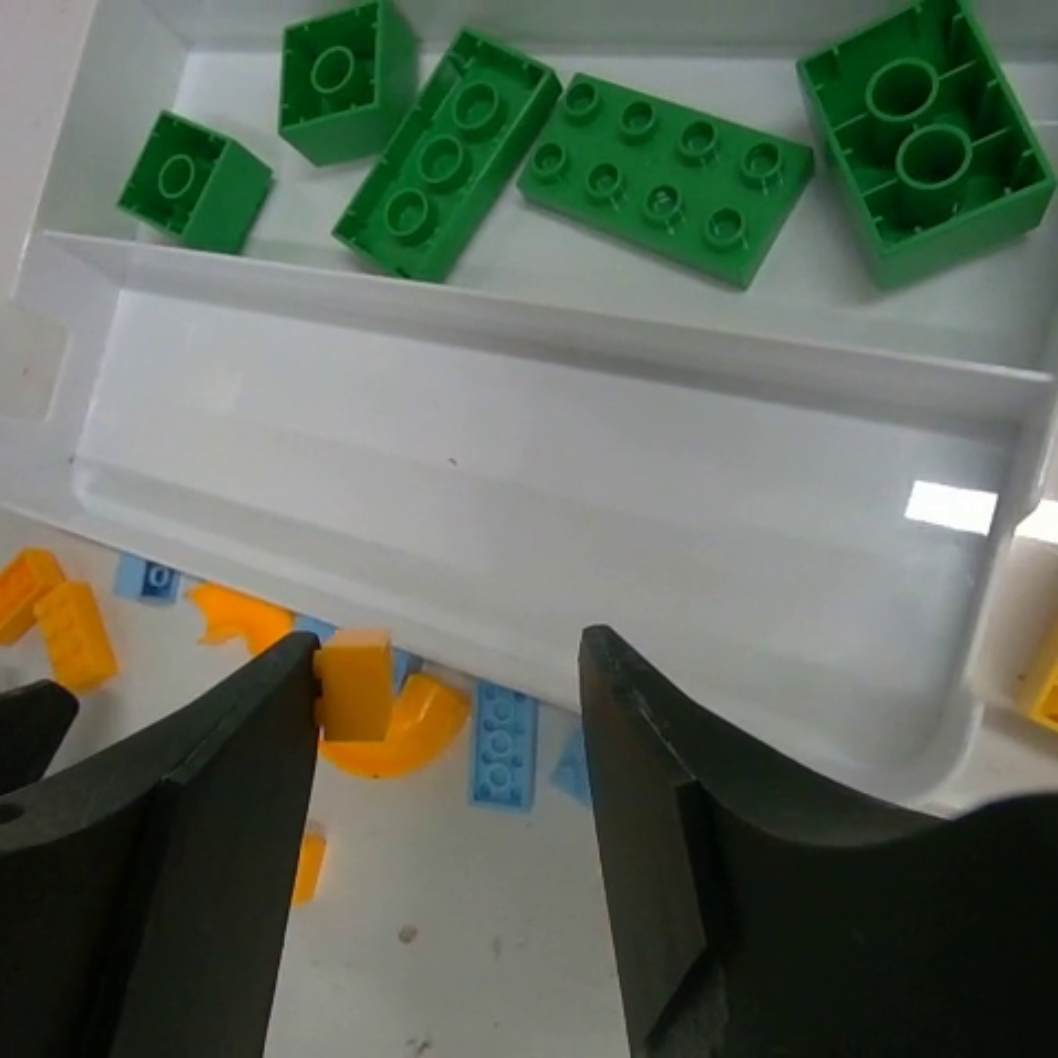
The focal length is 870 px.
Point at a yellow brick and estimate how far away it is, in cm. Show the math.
Position in the image: (355, 660)
Edges: (321, 687), (391, 684)
Size in the image = √((391 - 321)² + (687 - 684)²) = 70 px
Physical size ≈ 1.1 cm
Distance from the camera = focal length × physical size / size in the image = 870 × 1.1 / 70 = 13.7 cm
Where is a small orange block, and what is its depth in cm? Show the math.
Position in the image: (76, 640)
Edges: (58, 587), (91, 687)
Size in the image = √((91 - 58)² + (687 - 587)²) = 105 px
Physical size ≈ 3.3 cm
Distance from the camera = focal length × physical size / size in the image = 870 × 3.3 / 105 = 27.3 cm
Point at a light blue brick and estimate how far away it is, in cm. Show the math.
Position in the image: (508, 715)
Edges: (501, 809), (507, 688)
Size in the image = √((507 - 501)² + (809 - 688)²) = 121 px
Physical size ≈ 2.9 cm
Distance from the camera = focal length × physical size / size in the image = 870 × 2.9 / 121 = 20.9 cm
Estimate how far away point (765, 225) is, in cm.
19.0
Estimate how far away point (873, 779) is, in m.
0.18
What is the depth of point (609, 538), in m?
0.21
